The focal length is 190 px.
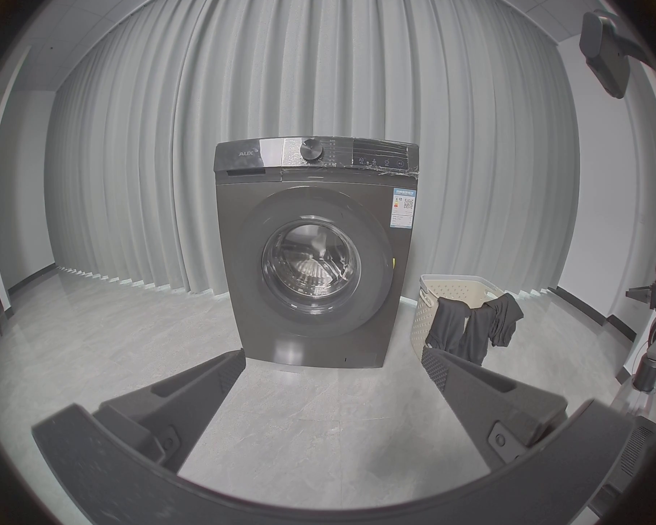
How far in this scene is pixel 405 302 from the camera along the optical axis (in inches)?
48.84

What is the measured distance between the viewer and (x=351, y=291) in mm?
573

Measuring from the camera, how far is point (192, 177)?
950 mm

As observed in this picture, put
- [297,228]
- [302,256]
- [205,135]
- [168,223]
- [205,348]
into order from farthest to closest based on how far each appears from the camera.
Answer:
[168,223]
[205,135]
[205,348]
[302,256]
[297,228]

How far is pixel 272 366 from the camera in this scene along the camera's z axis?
72.7cm

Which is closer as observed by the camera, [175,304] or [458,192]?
[458,192]

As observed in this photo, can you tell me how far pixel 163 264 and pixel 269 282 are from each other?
1.215 meters

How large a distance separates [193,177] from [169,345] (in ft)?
3.193

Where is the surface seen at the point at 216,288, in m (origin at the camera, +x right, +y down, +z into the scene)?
(-0.775, 0.186, 1.190)

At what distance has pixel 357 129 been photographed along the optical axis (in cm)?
86.8

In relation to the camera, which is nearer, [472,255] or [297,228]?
[297,228]

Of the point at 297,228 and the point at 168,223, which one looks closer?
the point at 297,228

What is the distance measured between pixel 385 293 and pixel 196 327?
1.007 metres

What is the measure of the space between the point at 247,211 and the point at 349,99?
86.5cm

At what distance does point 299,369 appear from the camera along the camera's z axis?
724 mm

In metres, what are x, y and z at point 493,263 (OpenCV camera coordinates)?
(1.196, 0.012, 1.091)

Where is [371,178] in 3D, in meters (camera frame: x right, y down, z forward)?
(0.116, -0.221, 0.463)

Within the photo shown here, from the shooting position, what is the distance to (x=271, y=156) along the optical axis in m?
0.448

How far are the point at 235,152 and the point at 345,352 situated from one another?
76.7cm

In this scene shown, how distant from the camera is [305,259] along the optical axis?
607 mm

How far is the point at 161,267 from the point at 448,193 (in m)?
2.097

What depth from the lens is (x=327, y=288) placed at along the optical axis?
0.623 metres

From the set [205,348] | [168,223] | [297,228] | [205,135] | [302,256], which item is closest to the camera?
[297,228]
